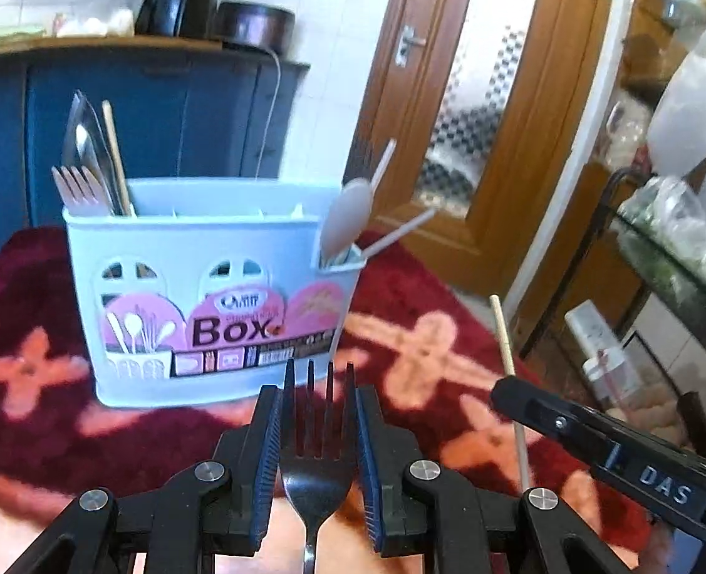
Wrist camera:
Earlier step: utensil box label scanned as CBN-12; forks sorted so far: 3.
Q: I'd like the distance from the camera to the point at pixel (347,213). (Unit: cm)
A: 21.3 cm
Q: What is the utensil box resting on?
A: A red floral cloth
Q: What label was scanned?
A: The scanned label was CBN-12.
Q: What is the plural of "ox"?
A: Oxen
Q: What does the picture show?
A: A gripper holds a fork upright over a red floral cloth, with a light blue utensil box, blue cabinets and a wooden door behind it.
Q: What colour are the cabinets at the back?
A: The cabinets are blue.
